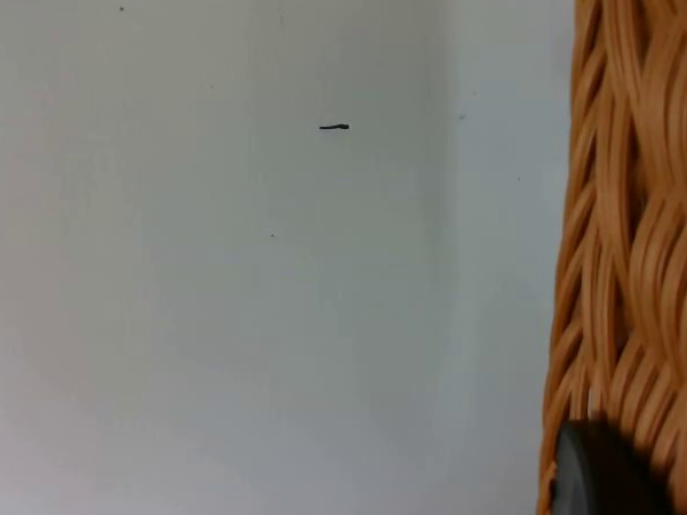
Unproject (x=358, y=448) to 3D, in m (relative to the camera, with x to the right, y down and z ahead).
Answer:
(0.008, 0.097, 0.353)

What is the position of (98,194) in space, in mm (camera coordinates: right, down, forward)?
(-99, -25, 288)

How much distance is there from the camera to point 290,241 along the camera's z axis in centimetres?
32.2

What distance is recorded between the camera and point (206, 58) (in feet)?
0.971

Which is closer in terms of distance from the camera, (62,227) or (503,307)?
(62,227)

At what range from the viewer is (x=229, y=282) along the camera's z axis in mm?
314

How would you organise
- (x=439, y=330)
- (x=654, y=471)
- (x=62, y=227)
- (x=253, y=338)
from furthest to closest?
(x=439, y=330) → (x=253, y=338) → (x=62, y=227) → (x=654, y=471)

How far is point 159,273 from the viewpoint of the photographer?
11.87 inches

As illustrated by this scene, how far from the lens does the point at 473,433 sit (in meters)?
0.380

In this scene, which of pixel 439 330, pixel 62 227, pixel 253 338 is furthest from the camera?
pixel 439 330

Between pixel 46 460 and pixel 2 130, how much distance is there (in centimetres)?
13.5

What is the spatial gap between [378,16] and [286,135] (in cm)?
6.9

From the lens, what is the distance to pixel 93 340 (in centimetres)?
29.5

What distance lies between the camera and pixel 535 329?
1.265ft

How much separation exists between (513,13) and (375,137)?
96 millimetres

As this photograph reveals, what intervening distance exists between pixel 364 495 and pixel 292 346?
0.092m

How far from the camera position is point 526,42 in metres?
0.356

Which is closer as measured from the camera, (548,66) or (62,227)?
(62,227)

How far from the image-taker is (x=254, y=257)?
1.039ft

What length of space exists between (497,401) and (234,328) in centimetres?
15.6

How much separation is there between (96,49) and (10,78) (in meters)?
0.033

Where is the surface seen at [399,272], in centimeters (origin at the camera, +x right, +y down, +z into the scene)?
(2.8, 0.7, 34.7)
